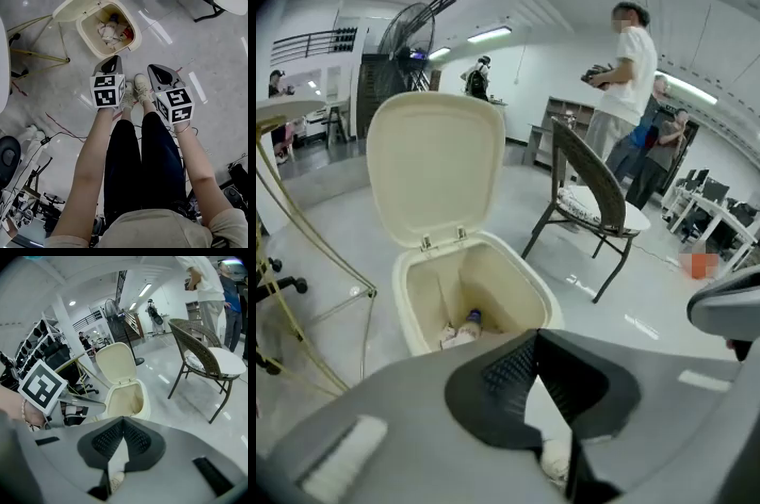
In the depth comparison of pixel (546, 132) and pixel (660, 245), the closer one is pixel (660, 245).
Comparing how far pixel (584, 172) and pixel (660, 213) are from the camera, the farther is pixel (660, 213).
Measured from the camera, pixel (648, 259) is 1.08m away.
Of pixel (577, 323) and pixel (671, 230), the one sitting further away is pixel (671, 230).
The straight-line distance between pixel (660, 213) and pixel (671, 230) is 0.99m.
